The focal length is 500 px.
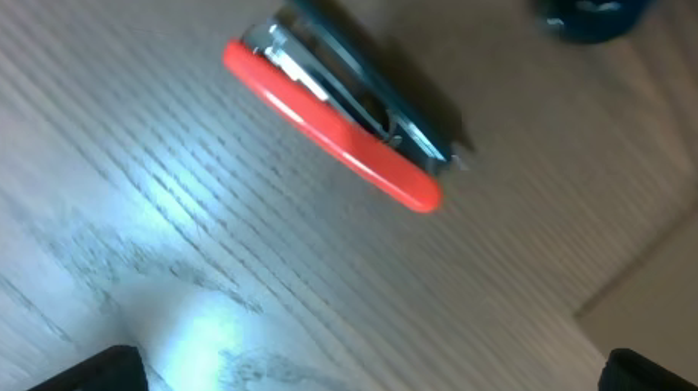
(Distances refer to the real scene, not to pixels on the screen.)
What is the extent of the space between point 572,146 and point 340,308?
0.131m

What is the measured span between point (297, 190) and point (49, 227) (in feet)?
0.376

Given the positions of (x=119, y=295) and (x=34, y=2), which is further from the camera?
(x=119, y=295)

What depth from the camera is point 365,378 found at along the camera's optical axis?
0.814 ft

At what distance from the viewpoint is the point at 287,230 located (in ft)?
0.750

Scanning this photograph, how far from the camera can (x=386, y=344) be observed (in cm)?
24.3

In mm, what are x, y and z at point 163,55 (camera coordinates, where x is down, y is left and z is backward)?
(-58, 77, -209)

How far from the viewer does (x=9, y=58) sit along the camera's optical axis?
0.210 meters

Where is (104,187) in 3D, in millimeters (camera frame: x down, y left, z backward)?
(-3, 109, -224)

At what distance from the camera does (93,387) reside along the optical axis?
0.265ft

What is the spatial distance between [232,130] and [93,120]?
5.9 centimetres

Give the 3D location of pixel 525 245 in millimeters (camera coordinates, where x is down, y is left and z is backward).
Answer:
(24, -83, -230)

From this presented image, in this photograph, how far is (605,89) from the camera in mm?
211

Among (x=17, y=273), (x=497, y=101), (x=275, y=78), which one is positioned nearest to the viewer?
(x=275, y=78)

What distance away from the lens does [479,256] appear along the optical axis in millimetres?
231

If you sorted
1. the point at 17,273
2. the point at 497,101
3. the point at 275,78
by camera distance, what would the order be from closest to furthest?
the point at 275,78
the point at 497,101
the point at 17,273

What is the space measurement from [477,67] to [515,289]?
0.107 m

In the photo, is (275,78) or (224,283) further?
(224,283)

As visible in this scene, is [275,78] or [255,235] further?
[255,235]

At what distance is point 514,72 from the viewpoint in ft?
0.688

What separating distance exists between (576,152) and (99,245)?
22.1 centimetres

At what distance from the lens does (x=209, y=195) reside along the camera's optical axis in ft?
0.736

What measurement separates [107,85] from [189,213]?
0.209 feet
